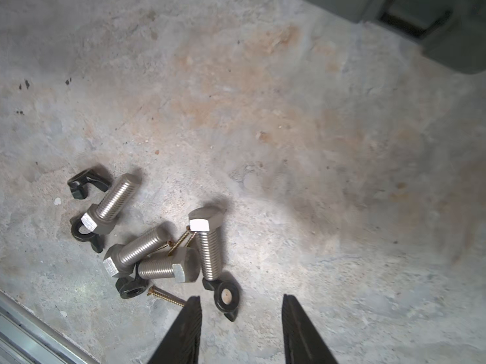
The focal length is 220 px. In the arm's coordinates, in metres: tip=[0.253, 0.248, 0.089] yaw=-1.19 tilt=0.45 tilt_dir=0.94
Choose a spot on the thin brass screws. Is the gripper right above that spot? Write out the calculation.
Thin brass screws: pixel (165, 296)
Where the gripper would land: (264, 244)
Error right in the picture ≈ -0.088 m
Error up in the picture ≈ -0.052 m
Picture right, in the arm's axes = (cos(yaw), sin(yaw)) = (cos(-1.19), sin(-1.19)) = (0.372, -0.928)
Picture up, in the arm's axes = (-sin(yaw), cos(yaw)) = (0.928, 0.372)
Move = error right * picture right + error up * picture up = -0.088 * (0.372, -0.928) + (-0.052) * (0.928, 0.372) = (-0.081, 0.062) m
Goal = tip + move = (0.253, 0.248) + (-0.081, 0.062) = (0.172, 0.310) m
Length of the move = sqrt((-0.081)^2 + 0.062^2) = 0.102 m
Lined up (within 0.02 m)? 0.102 >= 0.02, so no
